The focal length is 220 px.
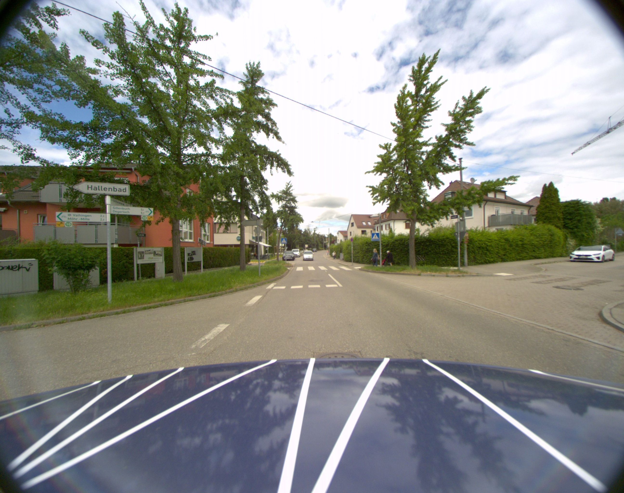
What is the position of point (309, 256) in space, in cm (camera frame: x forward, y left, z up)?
(3513, 66, -120)

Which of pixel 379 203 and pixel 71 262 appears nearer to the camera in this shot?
pixel 71 262

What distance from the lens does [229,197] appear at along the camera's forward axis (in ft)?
49.9

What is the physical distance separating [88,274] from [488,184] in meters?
20.0

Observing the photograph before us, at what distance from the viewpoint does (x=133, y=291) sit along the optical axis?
736 cm

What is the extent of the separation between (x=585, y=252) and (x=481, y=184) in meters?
14.1

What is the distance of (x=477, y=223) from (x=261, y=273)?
94.8ft

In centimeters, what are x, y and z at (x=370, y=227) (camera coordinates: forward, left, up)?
(6756, -1759, 660)

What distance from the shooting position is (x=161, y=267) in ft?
44.5

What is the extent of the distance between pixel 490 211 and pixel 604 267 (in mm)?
13913

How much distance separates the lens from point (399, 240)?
60.8 feet

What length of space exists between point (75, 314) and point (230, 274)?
7.47m

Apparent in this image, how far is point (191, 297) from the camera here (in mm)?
7426

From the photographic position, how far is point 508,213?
30.0m

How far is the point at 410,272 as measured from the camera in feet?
45.5

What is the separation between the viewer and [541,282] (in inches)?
416

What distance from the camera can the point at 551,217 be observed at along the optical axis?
80.2 ft

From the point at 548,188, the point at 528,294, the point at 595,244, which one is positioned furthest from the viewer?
the point at 595,244

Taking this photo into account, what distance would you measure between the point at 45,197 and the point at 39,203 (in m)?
5.39

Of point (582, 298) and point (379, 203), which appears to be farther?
point (379, 203)

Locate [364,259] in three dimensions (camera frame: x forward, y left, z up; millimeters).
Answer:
(22790, -5321, -1113)

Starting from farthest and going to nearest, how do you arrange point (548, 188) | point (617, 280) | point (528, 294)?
point (548, 188), point (617, 280), point (528, 294)

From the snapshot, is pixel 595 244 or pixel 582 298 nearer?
pixel 582 298
